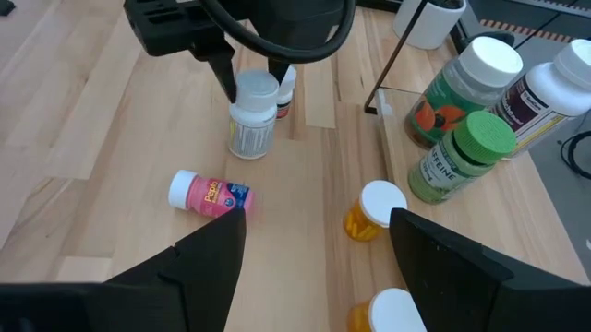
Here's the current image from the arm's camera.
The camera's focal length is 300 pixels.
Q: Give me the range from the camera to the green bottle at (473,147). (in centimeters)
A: 24.1 cm.
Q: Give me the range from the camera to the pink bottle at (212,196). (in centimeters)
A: 28.1 cm.
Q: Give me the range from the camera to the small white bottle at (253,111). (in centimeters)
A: 29.4 cm.
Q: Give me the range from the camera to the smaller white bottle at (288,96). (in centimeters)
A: 35.7 cm.
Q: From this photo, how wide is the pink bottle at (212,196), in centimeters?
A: 3.5 cm.
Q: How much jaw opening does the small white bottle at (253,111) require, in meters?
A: 0.045 m.
